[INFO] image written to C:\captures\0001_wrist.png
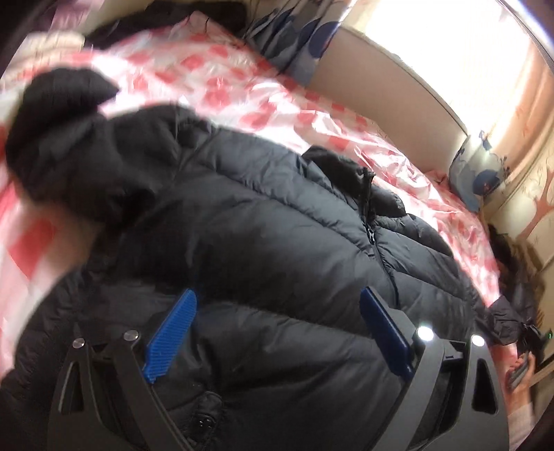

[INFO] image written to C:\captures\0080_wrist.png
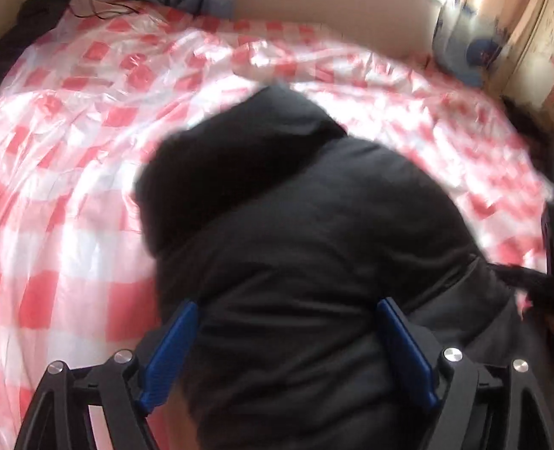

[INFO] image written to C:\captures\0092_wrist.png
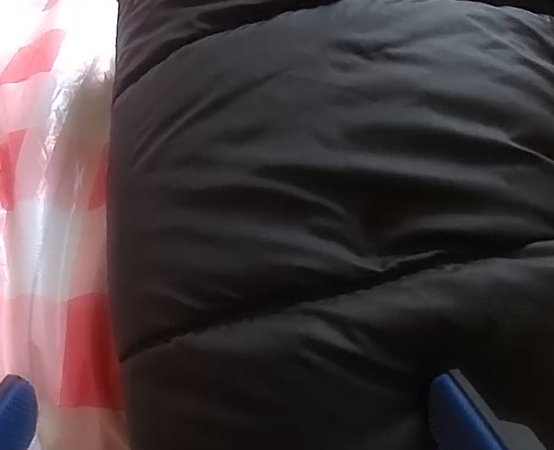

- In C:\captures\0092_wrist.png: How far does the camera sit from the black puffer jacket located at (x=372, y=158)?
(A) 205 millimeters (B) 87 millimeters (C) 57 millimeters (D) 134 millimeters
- D
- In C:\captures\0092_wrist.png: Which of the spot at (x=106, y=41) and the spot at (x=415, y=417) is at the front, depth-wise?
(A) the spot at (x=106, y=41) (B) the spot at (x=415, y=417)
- B
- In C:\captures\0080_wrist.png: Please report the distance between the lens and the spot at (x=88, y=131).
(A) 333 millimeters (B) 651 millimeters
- A
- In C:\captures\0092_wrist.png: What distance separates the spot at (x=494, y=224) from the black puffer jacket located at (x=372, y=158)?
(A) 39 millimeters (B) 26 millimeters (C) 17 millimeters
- A
